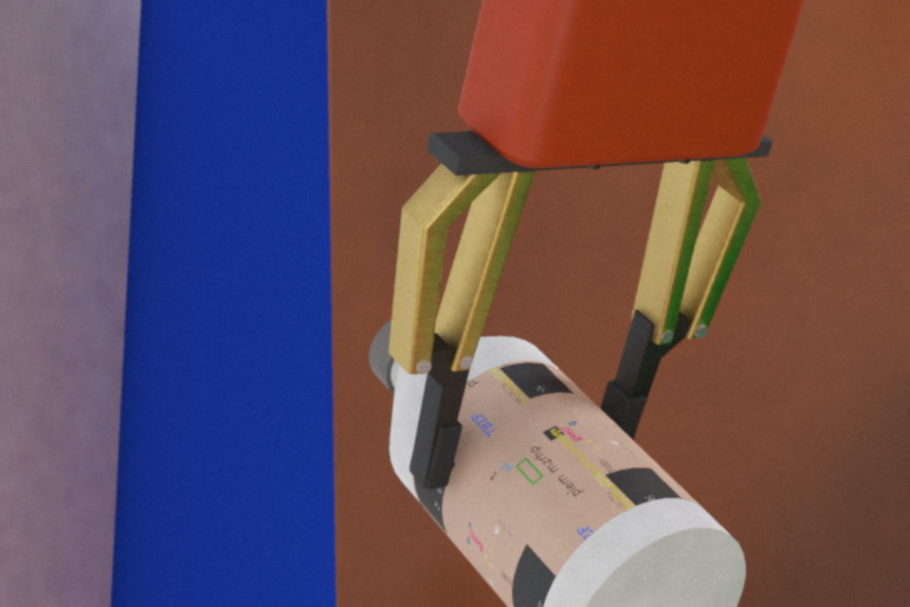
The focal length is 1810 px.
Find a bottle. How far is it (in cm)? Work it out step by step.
Position in the image: (559, 492)
Edge pixels: (469, 560), (608, 416)
Size in the image = √((608 − 469)² + (560 − 416)²) = 200 px
Actual size ≈ 6.4 cm
Distance from the camera = focal length × actual size / size in the image = 1810 × 6.4 / 200 = 57.9 cm
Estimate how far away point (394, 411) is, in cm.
61.2
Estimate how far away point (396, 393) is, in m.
0.623
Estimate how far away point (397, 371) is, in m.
0.639
